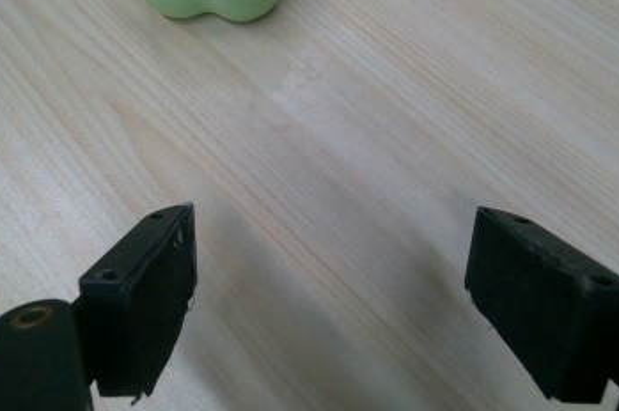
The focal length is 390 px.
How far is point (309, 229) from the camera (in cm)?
11.9
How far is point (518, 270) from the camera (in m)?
0.08
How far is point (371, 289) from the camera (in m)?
0.12
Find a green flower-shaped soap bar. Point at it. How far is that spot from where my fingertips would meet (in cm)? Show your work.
Where the fingertips would meet: pixel (324, 220), depth: about 11.2 cm
Green flower-shaped soap bar: pixel (249, 4), depth: about 12.8 cm
Forward = object depth - fingertip depth = 12.8 - 11.2 = 1.6 cm
Right of the fingertips: about -2.4 cm
Down from the fingertips: about -7.1 cm
Total distance = sqrt(forward^2 + right^2 + down^2) = sqrt(1.6^2 + (-2.4)^2 + (-7.1)^2) = 7.7 cm
